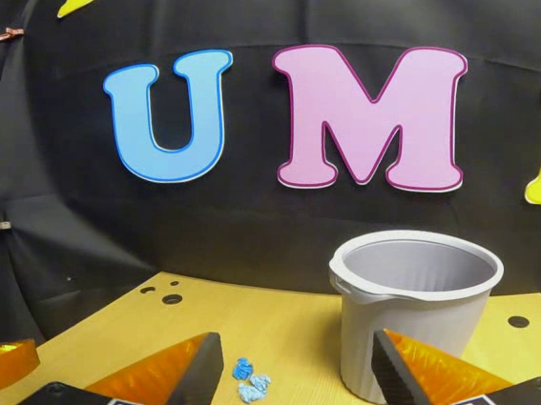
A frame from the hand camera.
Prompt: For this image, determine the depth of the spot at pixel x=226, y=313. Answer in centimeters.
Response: It's about 64.1 cm away.

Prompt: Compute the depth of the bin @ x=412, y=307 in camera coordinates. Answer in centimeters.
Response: Close to 25.9 cm.

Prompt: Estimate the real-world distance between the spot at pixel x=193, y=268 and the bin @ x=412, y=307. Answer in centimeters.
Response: Straight line: 59.1 cm.

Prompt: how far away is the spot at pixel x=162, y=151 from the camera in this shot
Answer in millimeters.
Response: Depth: 629 mm.

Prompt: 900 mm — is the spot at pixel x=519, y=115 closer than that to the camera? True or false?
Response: true

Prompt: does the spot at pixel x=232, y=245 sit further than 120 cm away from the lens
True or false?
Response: false

